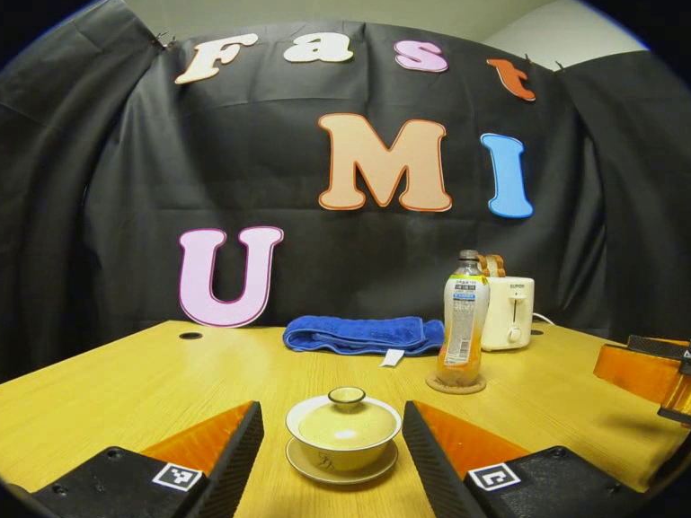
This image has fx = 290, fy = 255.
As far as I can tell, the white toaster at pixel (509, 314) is forty-seven centimetres from the camera.
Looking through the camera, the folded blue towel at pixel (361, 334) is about fifty-six centimetres away.
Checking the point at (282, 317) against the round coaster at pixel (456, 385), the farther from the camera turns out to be the point at (282, 317).
